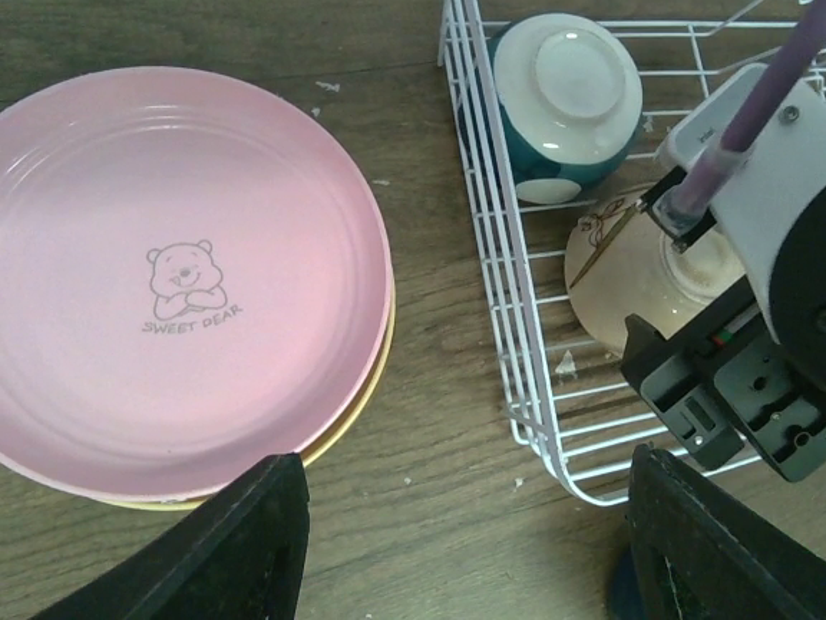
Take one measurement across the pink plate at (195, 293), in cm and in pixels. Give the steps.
Actual size ~ 19.7 cm
Opposite edges: (195, 71), (195, 495)
Size in the image = 495 - 71 = 424 px
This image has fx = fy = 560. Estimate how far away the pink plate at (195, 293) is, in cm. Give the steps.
Depth = focal length * actual size / size in the image = 560 * 19.7 / 424 = 26.0 cm
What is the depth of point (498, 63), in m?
0.311
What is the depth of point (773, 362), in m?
0.190
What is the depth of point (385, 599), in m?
0.309
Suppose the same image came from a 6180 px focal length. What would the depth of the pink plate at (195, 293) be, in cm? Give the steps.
Depth = focal length * actual size / size in the image = 6180 * 19.7 / 424 = 287.1 cm
